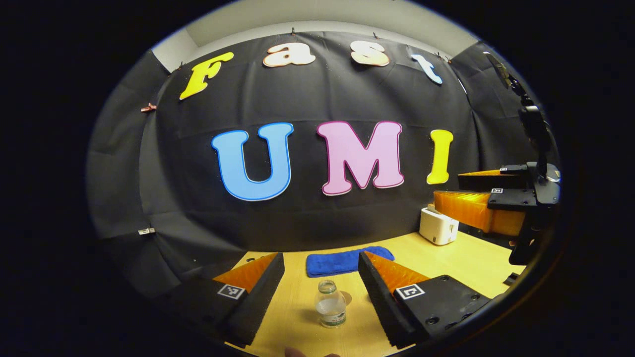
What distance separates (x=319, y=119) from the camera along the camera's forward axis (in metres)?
0.572

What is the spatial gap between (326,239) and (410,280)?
0.657 meters

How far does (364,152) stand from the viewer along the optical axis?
2.019 feet

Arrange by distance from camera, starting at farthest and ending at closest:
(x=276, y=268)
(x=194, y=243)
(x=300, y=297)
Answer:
(x=194, y=243), (x=300, y=297), (x=276, y=268)

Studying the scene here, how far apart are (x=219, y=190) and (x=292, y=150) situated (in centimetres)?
36.4

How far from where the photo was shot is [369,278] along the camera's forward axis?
101 mm

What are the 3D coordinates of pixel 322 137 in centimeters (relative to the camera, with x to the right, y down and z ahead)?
(0.4, -18.8, 58.6)

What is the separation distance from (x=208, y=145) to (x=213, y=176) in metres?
0.154

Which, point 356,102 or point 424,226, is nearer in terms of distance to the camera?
point 356,102

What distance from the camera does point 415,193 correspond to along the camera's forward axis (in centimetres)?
68.9

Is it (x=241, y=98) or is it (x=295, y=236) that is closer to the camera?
(x=241, y=98)

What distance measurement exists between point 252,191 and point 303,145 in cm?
27.7

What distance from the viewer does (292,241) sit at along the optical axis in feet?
2.237

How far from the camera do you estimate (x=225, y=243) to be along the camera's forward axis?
0.634m

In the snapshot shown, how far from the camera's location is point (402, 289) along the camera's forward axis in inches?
2.53

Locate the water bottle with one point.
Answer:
(330, 305)

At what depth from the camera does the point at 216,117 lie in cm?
52.3

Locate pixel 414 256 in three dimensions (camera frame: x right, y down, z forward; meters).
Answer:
(0.395, 0.358, 0.526)
